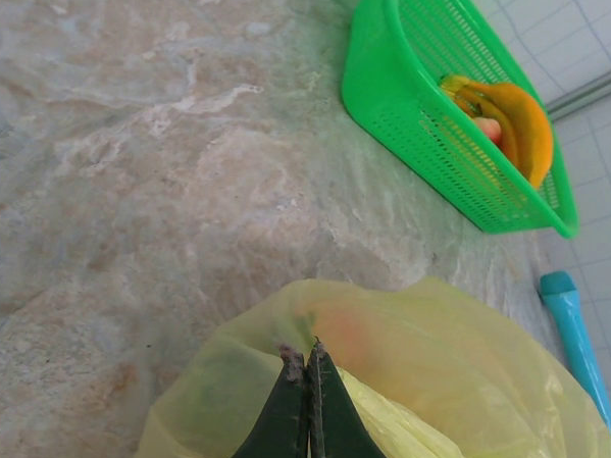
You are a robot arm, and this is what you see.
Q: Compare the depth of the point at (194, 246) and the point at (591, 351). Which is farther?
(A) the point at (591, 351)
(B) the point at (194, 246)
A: (A) the point at (591, 351)
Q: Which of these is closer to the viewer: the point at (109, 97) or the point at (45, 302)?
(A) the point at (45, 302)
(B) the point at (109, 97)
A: (A) the point at (45, 302)
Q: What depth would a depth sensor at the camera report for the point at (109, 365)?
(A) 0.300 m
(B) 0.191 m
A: (B) 0.191 m
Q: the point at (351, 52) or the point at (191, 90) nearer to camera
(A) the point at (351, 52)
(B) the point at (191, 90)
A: (B) the point at (191, 90)
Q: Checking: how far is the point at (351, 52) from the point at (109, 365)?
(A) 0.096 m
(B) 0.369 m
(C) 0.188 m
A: (B) 0.369 m
